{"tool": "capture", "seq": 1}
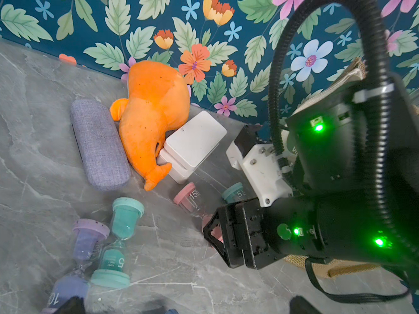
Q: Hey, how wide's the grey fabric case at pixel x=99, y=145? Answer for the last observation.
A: About 6.0 cm.
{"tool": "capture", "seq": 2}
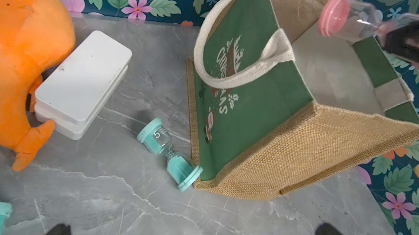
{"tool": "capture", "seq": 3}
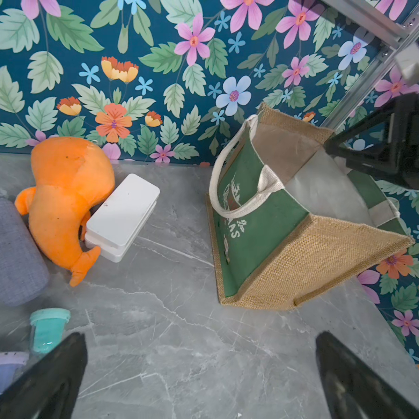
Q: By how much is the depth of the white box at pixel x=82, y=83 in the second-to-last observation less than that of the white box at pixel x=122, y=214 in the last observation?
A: 5.7 cm.
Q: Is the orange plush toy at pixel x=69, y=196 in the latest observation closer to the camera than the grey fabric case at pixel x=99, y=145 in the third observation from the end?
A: No.
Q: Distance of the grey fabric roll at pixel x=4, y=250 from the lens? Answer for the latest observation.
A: About 30.0 cm.
